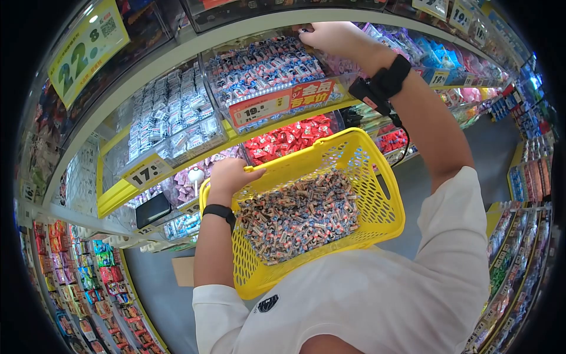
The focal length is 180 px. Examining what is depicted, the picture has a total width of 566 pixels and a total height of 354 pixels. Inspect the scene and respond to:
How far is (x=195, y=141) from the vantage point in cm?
29.2

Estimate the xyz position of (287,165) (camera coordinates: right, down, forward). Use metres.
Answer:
(-0.007, -0.047, 0.469)

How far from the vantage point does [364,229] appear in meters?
0.56

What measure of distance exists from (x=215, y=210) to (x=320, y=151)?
11.64 inches

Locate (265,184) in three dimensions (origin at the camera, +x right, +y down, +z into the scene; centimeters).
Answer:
(-7.1, 0.3, 52.3)

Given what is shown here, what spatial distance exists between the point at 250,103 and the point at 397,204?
0.41 metres

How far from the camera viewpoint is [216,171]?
1.289 ft

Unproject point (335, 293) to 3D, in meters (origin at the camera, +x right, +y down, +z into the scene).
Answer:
(0.060, 0.142, 0.199)

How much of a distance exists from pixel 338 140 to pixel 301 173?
0.15 metres

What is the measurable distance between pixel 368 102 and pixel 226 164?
318 millimetres

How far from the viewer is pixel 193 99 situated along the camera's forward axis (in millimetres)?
296

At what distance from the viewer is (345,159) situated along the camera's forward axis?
0.58 m

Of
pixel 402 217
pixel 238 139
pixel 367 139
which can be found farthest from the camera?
pixel 367 139

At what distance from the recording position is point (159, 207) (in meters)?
0.66

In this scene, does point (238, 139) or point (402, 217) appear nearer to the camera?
point (238, 139)

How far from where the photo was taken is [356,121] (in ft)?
1.59

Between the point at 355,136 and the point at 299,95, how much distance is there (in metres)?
0.25

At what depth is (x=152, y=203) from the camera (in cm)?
63.5

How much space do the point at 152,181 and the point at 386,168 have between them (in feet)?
1.76

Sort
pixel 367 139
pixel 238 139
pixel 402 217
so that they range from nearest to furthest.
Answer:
1. pixel 238 139
2. pixel 402 217
3. pixel 367 139

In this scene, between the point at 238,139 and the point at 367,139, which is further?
the point at 367,139

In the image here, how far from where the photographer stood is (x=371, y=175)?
0.48m

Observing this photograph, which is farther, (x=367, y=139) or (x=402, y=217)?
(x=367, y=139)
